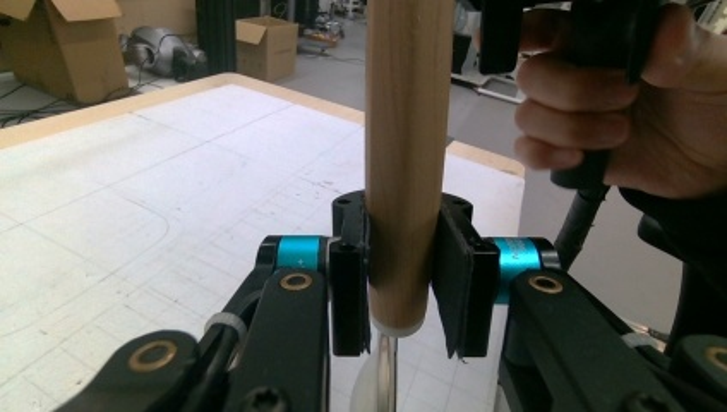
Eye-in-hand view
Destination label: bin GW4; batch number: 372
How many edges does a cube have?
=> A cube has 12 edges.
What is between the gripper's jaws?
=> A round wooden handle
Depth check: is pixel (x=319, y=59) in front of pixel (x=664, y=172) from the camera's point of view? Write 1 for yes and 0 for no.
=> 0
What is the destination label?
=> Bin GW4
farther from camera: pixel (x=102, y=96) or the wooden handle at (x=407, y=162)?
=> pixel (x=102, y=96)
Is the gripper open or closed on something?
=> Closed on something
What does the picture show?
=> A black gripper with teal parts holds a wooden handle over a white table marked with lines, with a hand at the right and cardboard boxes in the background.
